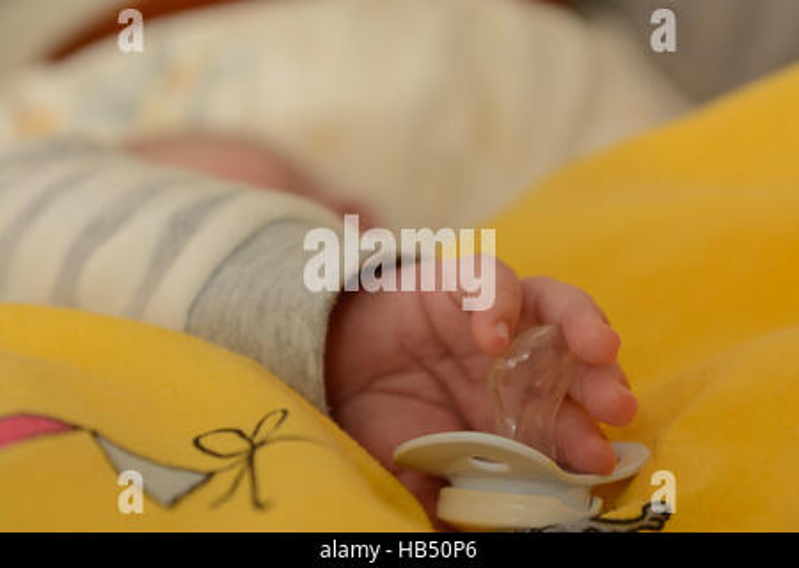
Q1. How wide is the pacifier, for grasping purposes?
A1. Approximately 3.5 cm.

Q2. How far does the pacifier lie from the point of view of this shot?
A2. Approximately 27.3 cm.

